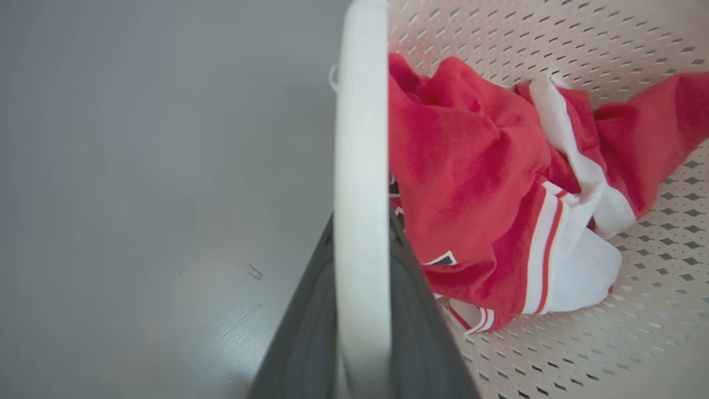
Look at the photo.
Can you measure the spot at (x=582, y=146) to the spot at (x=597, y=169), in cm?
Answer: 2 centimetres
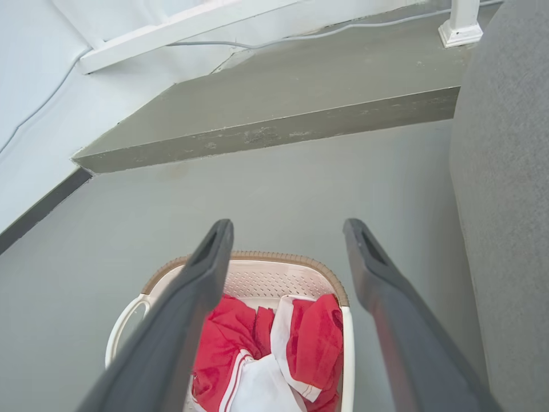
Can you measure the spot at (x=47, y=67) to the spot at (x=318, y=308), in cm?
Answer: 81 centimetres
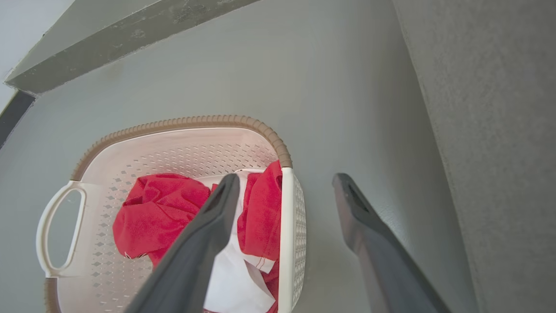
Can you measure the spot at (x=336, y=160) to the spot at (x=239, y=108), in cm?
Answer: 19 centimetres
